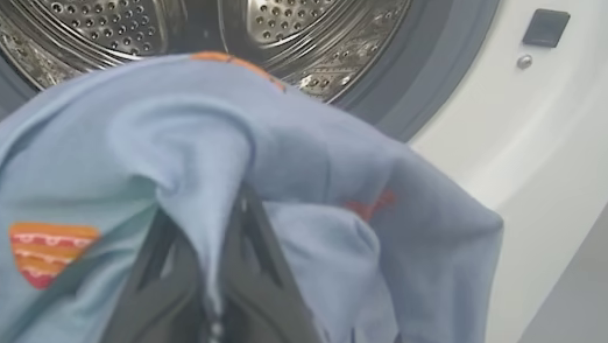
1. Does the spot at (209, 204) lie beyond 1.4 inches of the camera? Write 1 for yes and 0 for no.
1
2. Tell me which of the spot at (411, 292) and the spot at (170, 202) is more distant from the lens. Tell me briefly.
I think the spot at (411, 292).
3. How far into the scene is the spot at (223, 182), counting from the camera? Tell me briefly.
Roughly 3.5 inches from the viewpoint.
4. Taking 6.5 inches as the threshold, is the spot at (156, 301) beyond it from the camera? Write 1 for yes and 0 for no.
0
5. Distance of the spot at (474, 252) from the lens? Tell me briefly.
6.7 inches, roughly.
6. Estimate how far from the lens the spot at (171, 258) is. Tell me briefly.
I'd estimate 3.3 inches.
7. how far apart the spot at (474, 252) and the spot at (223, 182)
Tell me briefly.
Straight line: 4.0 inches.
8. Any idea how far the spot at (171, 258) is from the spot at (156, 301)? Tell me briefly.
They're about 0.4 inches apart.
